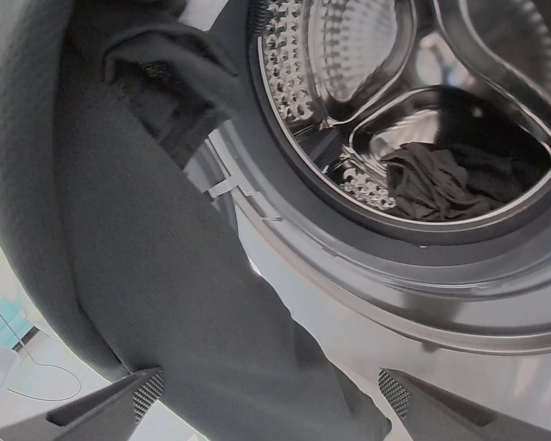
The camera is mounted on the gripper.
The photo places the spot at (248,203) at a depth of 328 millimeters.
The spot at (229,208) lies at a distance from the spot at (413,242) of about 223 millimeters.
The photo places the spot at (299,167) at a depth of 295 millimeters.
